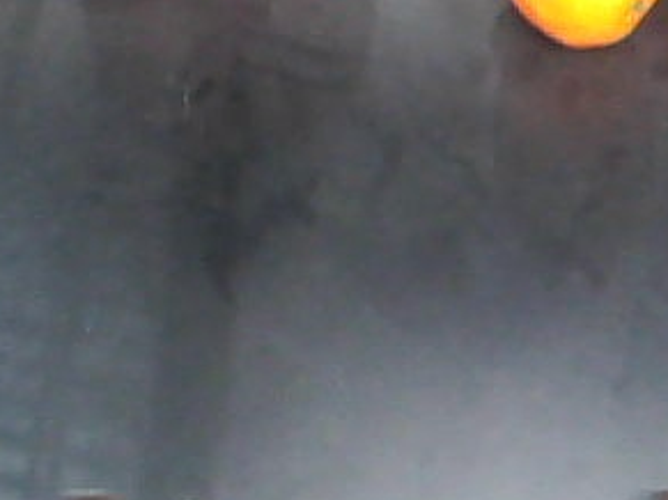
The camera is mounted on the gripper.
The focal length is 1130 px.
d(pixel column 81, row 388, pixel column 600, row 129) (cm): 27
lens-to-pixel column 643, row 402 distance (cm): 48
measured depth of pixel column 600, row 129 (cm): 54
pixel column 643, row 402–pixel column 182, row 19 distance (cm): 29
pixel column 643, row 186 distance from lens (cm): 52
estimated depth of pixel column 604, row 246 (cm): 51
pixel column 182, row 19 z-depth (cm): 58
